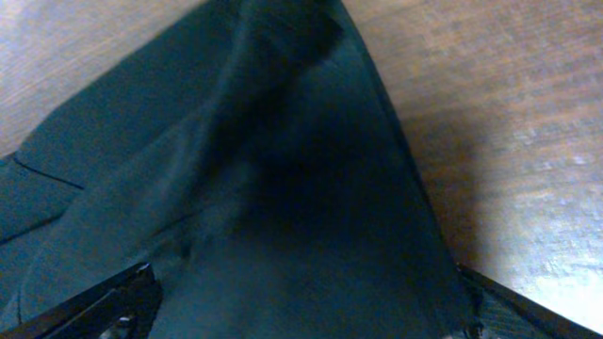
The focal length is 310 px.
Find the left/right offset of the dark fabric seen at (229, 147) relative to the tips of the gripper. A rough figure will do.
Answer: Just about 28 millimeters left.
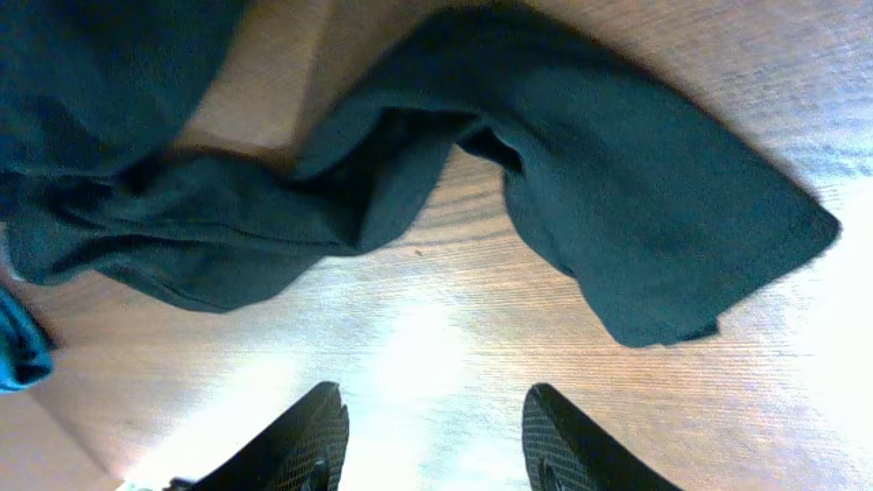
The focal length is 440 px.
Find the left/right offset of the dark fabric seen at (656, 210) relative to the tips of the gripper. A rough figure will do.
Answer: Just about 84 millimeters right.
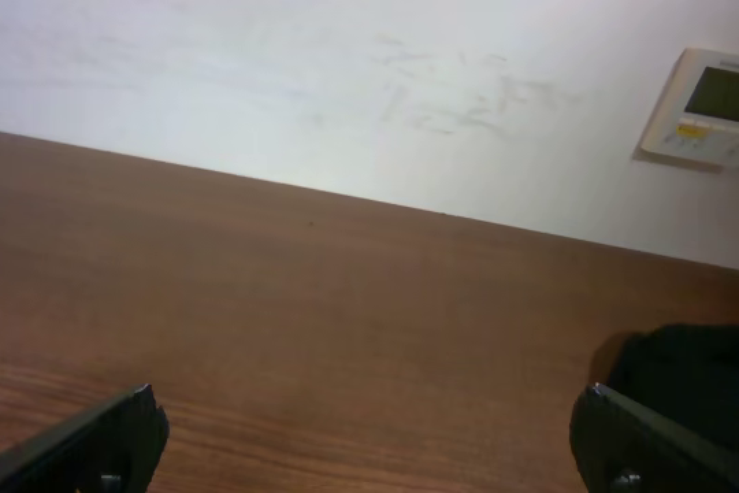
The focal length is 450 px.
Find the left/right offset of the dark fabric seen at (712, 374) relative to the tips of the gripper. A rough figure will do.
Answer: Just about 263 millimeters right.
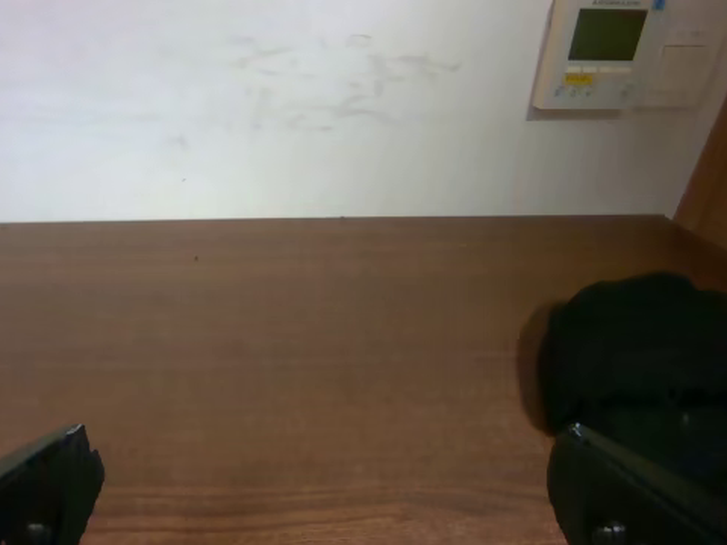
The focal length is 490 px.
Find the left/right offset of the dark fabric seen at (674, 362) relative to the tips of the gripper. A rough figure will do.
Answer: Just about 231 millimeters right.
